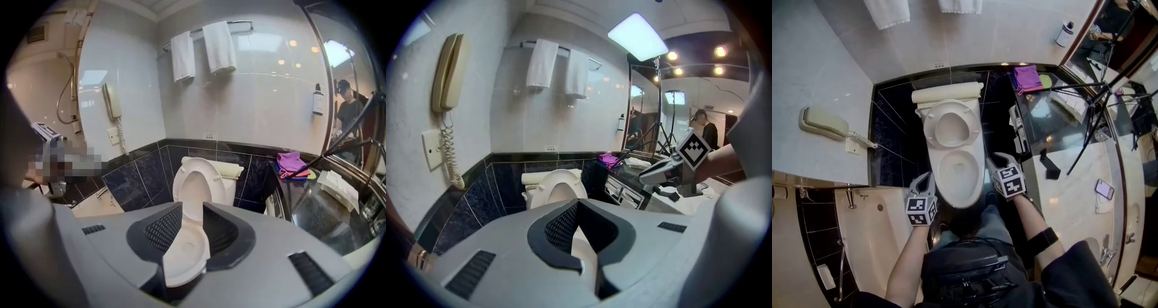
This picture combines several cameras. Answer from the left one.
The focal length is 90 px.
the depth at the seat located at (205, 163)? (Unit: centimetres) 48.3 cm
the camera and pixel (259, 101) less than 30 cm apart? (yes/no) no
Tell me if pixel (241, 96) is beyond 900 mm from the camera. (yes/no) no
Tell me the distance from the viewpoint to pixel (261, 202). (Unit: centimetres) 58.7 cm
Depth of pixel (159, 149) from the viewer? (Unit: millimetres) 760 mm
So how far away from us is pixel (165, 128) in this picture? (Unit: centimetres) 76.3 cm
